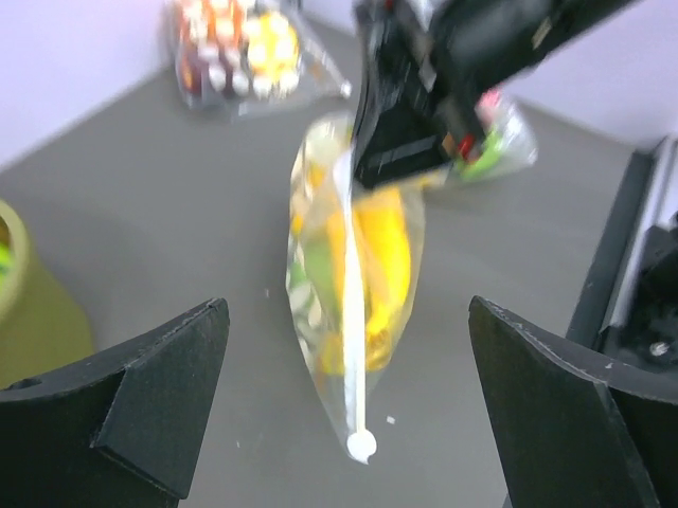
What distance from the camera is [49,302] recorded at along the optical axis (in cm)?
31.9

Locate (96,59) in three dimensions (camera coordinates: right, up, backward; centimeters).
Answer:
(-34.9, 27.5, -57.6)

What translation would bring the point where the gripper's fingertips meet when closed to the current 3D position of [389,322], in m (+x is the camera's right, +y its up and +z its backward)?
(0.035, -0.035, -0.181)

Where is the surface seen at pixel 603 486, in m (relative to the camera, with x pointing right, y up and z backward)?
(0.045, -0.041, -0.072)

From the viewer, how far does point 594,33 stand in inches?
23.36

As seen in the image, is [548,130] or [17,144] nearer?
[17,144]

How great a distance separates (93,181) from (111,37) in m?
0.217

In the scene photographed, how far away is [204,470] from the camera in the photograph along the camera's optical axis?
36.2cm

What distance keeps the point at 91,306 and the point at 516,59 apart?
454 millimetres

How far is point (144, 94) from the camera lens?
24.90 inches

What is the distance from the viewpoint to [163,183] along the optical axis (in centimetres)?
53.8

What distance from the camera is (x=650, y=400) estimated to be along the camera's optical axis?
0.196 feet

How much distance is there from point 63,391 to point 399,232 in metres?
0.284

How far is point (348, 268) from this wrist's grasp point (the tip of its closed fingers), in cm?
10.4

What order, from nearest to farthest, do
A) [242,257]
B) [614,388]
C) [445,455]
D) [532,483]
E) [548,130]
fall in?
[614,388] < [532,483] < [445,455] < [242,257] < [548,130]

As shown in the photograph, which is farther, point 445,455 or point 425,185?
point 425,185

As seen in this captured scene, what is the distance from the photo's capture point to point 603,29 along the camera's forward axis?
585 millimetres

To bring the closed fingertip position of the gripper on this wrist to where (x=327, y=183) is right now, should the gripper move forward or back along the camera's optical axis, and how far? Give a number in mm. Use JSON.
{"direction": "forward", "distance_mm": 129}

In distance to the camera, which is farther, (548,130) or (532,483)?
(548,130)

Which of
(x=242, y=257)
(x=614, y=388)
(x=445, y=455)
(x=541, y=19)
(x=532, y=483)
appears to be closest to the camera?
(x=614, y=388)

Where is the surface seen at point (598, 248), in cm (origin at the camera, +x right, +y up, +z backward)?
(32.3, 0.8, -52.3)

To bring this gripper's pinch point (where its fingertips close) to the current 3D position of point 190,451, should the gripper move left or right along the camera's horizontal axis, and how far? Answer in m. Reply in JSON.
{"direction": "left", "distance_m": 0.044}

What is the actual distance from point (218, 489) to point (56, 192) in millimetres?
417

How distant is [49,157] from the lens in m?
0.552

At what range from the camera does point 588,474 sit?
75 mm

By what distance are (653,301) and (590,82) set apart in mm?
370
